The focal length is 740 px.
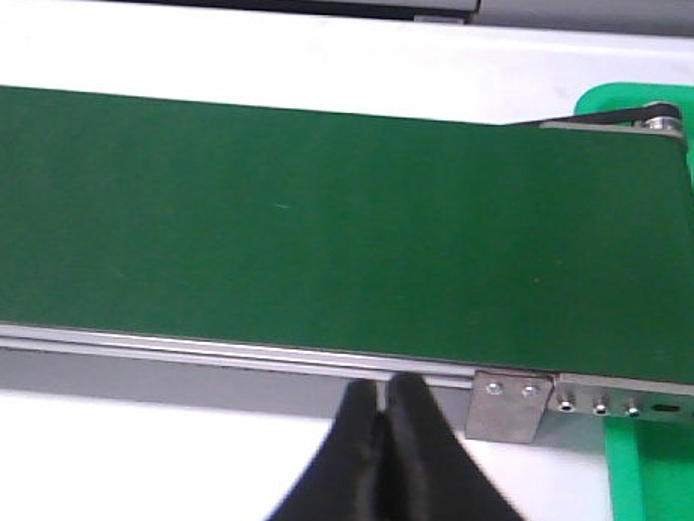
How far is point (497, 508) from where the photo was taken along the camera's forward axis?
0.253 ft

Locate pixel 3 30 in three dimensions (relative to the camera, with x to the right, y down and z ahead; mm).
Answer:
(-250, -168, 552)

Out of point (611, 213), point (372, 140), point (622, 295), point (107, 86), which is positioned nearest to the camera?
point (622, 295)

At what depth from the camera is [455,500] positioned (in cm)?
7.8

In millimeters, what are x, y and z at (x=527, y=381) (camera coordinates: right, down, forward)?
(78, 52, 321)

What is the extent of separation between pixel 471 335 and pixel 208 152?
0.17 m

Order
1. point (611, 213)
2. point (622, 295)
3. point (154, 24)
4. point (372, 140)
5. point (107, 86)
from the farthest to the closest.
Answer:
1. point (154, 24)
2. point (107, 86)
3. point (372, 140)
4. point (611, 213)
5. point (622, 295)

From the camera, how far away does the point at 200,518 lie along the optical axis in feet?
1.17

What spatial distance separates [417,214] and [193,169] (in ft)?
0.39

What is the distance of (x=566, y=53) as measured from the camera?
540mm

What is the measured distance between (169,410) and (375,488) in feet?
1.06

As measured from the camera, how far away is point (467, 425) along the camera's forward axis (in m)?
0.36

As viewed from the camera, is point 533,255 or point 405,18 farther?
point 405,18

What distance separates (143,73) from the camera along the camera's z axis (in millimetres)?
527

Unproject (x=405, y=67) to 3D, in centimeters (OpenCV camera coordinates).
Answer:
(4.3, -14.0, 53.2)

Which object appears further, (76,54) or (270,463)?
(76,54)

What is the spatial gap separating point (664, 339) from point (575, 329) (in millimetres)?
38

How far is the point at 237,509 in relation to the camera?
1.177ft

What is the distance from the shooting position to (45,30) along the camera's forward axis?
0.55m

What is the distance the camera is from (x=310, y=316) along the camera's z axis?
0.34 metres

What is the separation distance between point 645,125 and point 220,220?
0.23 m

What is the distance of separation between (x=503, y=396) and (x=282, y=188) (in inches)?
5.87

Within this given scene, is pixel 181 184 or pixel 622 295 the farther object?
pixel 181 184
